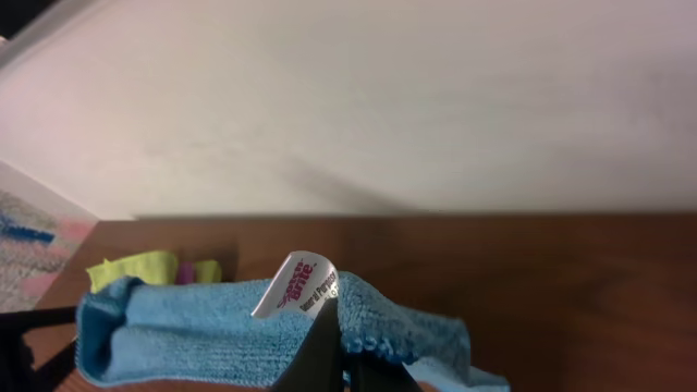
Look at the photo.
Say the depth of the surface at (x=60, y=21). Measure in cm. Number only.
45.1
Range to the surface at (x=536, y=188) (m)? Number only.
0.383
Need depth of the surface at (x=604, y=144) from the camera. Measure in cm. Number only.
32.2
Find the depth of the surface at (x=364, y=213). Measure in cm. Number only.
52.0
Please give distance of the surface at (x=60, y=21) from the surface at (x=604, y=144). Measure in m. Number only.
0.645
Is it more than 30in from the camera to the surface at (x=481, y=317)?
nope
